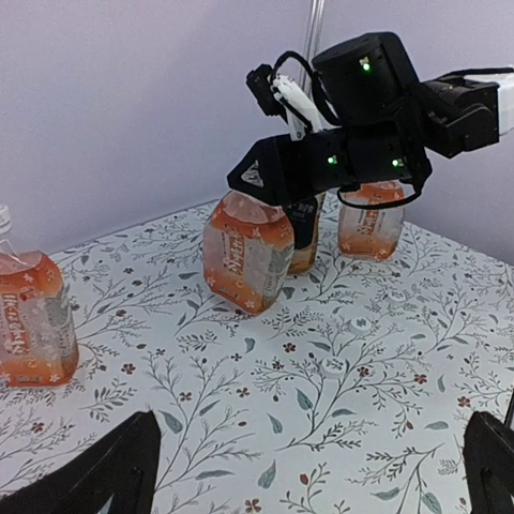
Does forward motion of 40 centimetres put the gripper's fingertips on the near side of the point level with the slim bottle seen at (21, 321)? Answer yes or no.
Answer:
No.
In the photo, does the slim bottle sit to the right or to the left of the fingertips?
Answer:
left
